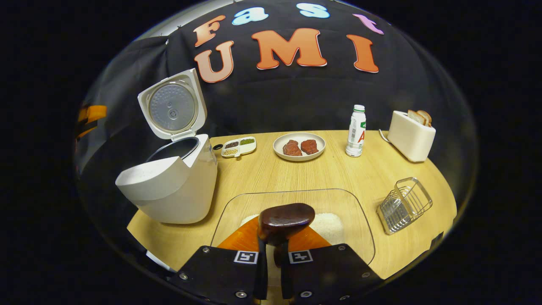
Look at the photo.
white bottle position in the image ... [355, 131]
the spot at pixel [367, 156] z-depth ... 41 centimetres
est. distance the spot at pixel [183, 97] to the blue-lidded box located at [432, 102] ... no blue-lidded box visible
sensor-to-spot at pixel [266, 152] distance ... 55 centimetres
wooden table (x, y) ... [368, 169]
